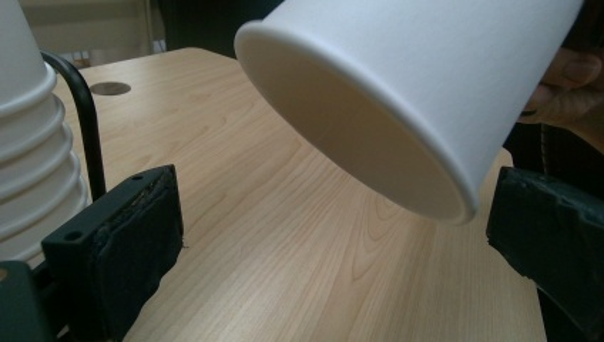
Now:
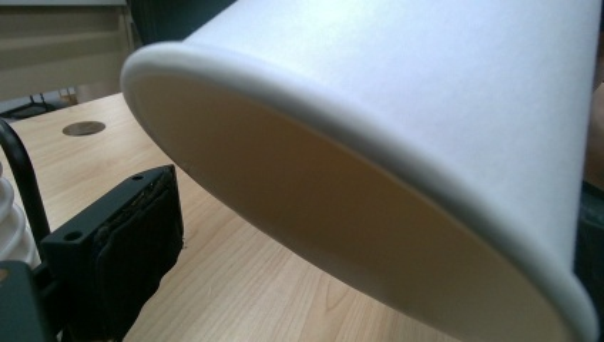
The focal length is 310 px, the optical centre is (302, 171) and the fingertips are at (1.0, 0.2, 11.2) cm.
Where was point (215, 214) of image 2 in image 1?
[243, 180]
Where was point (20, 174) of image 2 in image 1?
[84, 116]
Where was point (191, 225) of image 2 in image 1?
[216, 191]
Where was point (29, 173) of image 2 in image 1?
[92, 115]
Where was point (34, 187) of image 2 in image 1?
[96, 131]
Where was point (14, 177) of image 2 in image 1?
[79, 119]
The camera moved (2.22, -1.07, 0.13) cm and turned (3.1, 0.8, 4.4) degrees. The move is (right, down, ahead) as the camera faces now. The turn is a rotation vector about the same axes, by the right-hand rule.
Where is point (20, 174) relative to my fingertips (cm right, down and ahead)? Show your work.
Match in image 1: (84, 116)
Lens distortion: small
Corrected for the turn = (84, 116) rotated by (-3.1, -0.8, -4.4) degrees = (76, 150)
Shift in x = 76 - 20 = 56 px
Pixels from centre = 76 - 302 = -226 px
Depth = (focal length * move right - pixels from centre * move ahead) / shift = (310 * 2.22 - (-226) * 0.13) / 56 = (688.2 - (-29.38)) / 56 = 717.58 / 56 = 12.8 cm
Right of the camera = (x - centre x) * depth / focal length = (20 - 302) * 12.8 / 310 = -11.6 cm
Down from the camera = (y - centre y) * depth / focal length = (174 - 171) * 12.8 / 310 = 0.1 cm
From the fingertips = (right, down, depth) - fingertips = (-11.6, 0.1, 12.8) - (1.0, 0.2, 11.2) = (-12.6, -0.1, 1.6) cm
Would closing now pinch that exact spot? no
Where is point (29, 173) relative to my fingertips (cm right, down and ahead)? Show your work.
Match in image 1: (92, 115)
Lens distortion: small
Corrected for the turn = (92, 115) rotated by (-3.1, -0.8, -4.4) degrees = (84, 148)
Shift in x = 84 - 29 = 55 px
Pixels from centre = 84 - 302 = -218 px
Depth = (focal length * move right - pixels from centre * move ahead) / shift = (310 * 2.22 - (-218) * 0.13) / 55 = (688.2 - (-28.34)) / 55 = 716.54 / 55 = 13.0 cm
Right of the camera ≈ -11.6 cm
Down from the camera ≈ 0.1 cm
From the fingertips = (right, down, depth) - fingertips = (-11.6, 0.1, 13.0) - (1.0, 0.2, 11.2) = (-12.6, -0.1, 1.8) cm
Would closing now pinch that exact spot? no
